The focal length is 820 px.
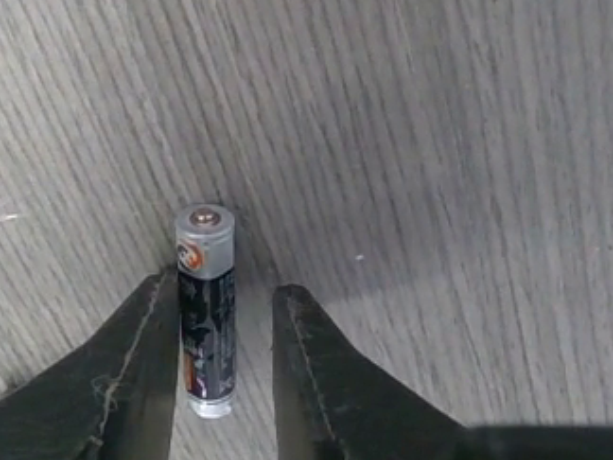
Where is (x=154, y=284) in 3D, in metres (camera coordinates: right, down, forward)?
(-0.025, 0.009, 0.134)

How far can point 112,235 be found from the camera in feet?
0.47

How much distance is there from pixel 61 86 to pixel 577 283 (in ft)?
0.33

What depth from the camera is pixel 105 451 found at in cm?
7.1

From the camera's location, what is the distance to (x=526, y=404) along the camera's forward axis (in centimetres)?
17.7

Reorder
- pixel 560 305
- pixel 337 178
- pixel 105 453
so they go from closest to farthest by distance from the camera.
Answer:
pixel 105 453 → pixel 337 178 → pixel 560 305

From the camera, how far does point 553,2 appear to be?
0.419ft

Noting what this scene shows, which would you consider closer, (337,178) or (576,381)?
(337,178)

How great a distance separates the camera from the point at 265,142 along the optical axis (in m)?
0.14

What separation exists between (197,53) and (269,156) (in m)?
0.02

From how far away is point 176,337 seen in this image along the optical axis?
0.454ft

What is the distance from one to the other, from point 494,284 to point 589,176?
0.03 meters

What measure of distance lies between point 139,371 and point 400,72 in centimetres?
6.5

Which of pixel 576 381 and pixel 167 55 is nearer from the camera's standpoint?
pixel 167 55

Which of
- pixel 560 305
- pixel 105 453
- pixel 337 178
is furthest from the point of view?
pixel 560 305

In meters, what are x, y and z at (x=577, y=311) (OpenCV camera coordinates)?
(0.052, 0.016, 0.164)

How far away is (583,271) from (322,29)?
0.07 m

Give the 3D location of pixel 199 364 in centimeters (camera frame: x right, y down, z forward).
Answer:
(-2.0, 2.5, 15.2)

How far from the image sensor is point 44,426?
0.08m

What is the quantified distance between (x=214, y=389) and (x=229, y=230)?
1.44 inches

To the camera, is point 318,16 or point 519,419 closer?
point 318,16

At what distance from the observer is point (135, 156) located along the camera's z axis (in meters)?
0.13

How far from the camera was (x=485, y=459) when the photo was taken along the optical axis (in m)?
0.04
